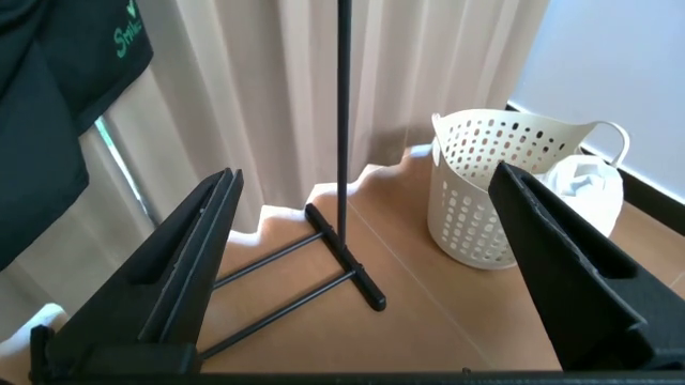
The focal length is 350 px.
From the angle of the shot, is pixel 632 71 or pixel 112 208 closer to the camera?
pixel 112 208

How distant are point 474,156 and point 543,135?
0.204 metres

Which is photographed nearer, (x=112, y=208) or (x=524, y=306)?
(x=112, y=208)

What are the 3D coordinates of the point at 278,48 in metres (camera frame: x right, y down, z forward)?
(-0.134, -0.317, 0.776)

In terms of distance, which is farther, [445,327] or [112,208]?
[445,327]

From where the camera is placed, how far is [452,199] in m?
0.890

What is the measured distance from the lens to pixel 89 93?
481 millimetres

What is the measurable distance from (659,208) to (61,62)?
5.204 ft

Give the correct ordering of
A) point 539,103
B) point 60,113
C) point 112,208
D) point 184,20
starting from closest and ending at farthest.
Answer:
point 60,113 → point 184,20 → point 112,208 → point 539,103

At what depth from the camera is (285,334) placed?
0.906m

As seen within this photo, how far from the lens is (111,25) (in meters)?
0.499

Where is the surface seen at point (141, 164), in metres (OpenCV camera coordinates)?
(-0.414, -0.058, 0.733)

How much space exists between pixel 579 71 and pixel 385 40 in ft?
2.436

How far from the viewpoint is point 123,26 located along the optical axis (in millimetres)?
527

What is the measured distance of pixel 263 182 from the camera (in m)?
1.086

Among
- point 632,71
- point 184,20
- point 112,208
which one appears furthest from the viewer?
point 632,71

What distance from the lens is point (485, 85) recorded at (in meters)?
1.354

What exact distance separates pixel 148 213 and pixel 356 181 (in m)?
0.705

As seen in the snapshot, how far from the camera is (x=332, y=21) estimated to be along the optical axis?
84.4 centimetres

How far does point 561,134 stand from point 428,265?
530 mm

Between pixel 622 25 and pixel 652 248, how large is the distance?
0.696 meters

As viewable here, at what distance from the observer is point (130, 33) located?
1.786 feet

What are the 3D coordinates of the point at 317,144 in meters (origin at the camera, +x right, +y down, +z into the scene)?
(-0.070, -0.150, 1.123)
